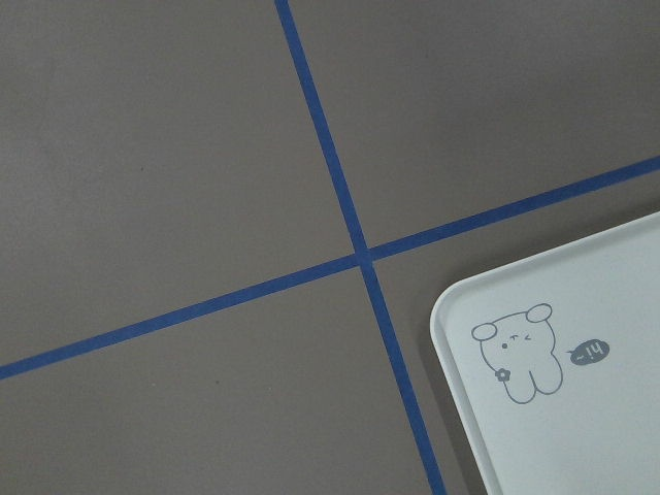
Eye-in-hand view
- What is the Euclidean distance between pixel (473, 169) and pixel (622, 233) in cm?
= 11.3
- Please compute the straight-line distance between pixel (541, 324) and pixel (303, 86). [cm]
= 25.1
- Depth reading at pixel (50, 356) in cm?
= 37.1
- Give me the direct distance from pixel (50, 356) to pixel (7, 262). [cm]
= 8.2
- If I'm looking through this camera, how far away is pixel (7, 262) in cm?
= 37.8
